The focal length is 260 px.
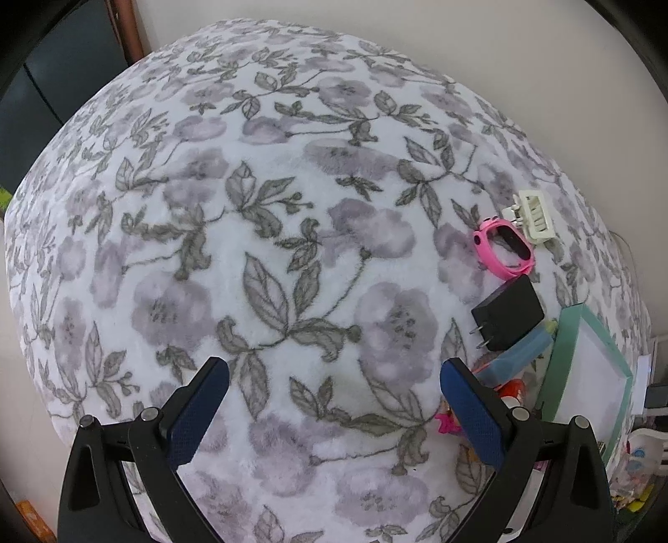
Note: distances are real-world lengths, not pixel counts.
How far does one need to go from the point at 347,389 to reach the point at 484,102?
1.376ft

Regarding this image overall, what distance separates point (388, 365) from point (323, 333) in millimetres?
49

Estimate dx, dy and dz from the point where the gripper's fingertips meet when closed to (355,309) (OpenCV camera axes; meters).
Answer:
(0.016, -0.020, 0.040)

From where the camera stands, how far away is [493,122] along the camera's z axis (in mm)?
248

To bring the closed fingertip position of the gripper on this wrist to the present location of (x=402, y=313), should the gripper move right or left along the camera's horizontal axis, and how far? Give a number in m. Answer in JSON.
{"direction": "right", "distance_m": 0.048}

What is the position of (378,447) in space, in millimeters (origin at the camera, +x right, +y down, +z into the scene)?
(31, 109, 148)

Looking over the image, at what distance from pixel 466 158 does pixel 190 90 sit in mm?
348

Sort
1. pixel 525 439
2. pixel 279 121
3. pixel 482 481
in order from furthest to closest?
pixel 279 121
pixel 482 481
pixel 525 439

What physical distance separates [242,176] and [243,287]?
0.09m

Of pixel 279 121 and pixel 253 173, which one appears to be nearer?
pixel 253 173

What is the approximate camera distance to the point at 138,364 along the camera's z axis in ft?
0.47

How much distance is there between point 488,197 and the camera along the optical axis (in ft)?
0.67

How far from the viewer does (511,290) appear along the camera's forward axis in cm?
15.7

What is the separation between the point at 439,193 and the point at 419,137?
2.85 inches

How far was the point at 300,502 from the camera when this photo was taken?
0.435ft

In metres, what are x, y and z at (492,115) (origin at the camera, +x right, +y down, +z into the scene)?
(0.229, -0.247, 0.253)

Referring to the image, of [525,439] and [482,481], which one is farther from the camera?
[482,481]

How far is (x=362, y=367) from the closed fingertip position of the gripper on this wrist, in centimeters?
4.1

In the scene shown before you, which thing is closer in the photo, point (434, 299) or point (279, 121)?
point (434, 299)

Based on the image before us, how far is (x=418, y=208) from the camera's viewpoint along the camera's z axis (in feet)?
0.64

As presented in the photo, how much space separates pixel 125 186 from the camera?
0.586 ft

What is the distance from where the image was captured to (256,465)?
0.14 meters

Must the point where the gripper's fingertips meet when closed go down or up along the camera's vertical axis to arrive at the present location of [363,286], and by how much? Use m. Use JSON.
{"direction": "up", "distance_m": 0.035}

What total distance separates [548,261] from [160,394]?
371 mm

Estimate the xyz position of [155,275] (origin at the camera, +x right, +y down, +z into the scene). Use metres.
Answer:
(-0.135, -0.009, 0.162)

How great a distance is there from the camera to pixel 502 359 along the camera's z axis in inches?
5.36

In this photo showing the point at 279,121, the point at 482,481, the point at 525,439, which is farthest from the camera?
the point at 279,121
